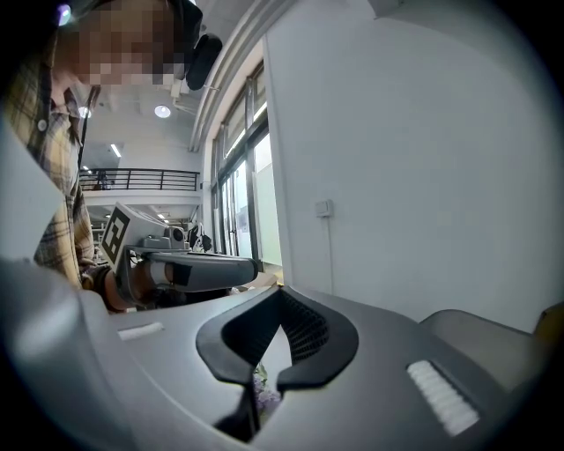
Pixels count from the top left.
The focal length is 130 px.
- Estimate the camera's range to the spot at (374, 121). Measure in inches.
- 16.9 inches.
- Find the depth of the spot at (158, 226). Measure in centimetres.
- 14.3 centimetres.
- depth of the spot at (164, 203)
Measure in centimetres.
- 387.1 centimetres.
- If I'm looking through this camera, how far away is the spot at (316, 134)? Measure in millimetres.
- 664 millimetres.
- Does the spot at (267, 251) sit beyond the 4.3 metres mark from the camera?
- No.
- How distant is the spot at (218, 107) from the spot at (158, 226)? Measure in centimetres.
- 423.1 centimetres.
